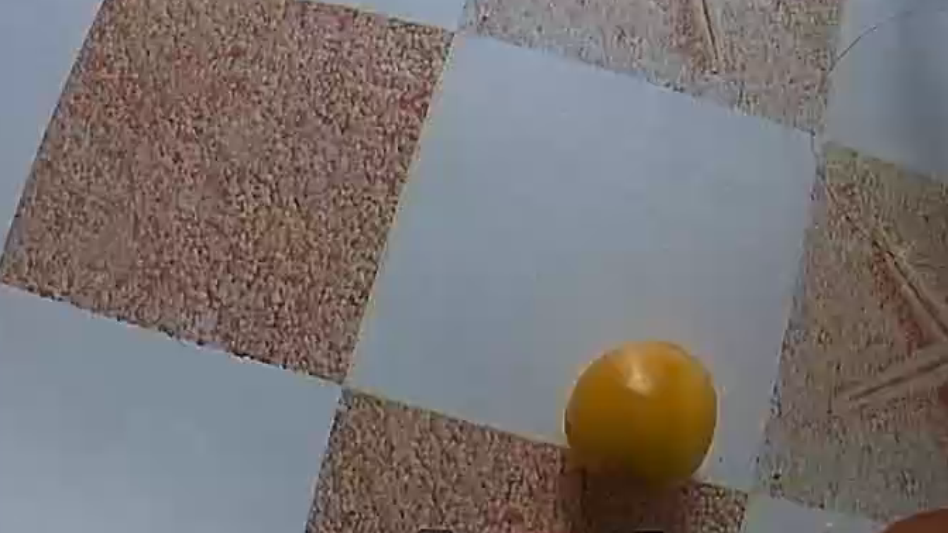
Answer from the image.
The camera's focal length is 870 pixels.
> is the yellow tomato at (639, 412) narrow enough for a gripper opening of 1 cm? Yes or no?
no
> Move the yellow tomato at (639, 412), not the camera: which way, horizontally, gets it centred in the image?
left
